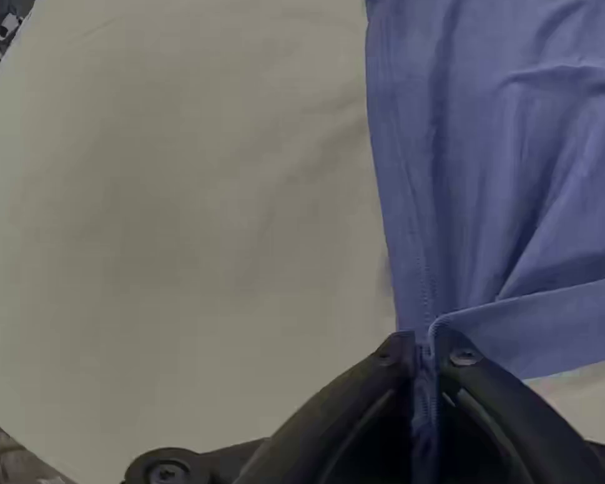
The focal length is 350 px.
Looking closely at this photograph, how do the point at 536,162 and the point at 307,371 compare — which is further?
the point at 307,371

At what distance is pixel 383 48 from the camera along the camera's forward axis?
22.8 centimetres

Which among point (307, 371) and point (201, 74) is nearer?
point (307, 371)

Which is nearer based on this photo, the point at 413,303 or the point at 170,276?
the point at 413,303

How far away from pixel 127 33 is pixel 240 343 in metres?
0.389

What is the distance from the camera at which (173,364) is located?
0.245 m

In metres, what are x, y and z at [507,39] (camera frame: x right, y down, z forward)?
(0.138, -0.143, 0.190)

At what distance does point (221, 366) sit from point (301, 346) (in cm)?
5.9

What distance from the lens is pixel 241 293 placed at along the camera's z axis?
0.236 meters

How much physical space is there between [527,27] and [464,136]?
0.110 meters

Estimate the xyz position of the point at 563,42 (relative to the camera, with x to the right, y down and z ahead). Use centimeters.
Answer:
(17.9, -14.2, 17.5)

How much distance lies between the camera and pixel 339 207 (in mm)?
225

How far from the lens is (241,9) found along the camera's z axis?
308 mm

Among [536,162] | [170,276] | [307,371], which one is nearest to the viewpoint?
[536,162]

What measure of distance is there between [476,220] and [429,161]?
45 millimetres

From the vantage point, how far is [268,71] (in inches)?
10.73

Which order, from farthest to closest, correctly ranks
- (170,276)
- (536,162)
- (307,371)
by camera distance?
1. (170,276)
2. (307,371)
3. (536,162)

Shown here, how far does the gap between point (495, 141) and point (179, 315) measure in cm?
24.1

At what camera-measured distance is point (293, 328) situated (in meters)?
0.219

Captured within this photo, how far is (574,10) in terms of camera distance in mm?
174

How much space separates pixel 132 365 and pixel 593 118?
1.225ft

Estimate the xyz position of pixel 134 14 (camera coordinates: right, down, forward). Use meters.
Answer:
(-0.246, -0.273, 0.383)

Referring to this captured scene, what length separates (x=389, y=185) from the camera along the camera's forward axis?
208 millimetres
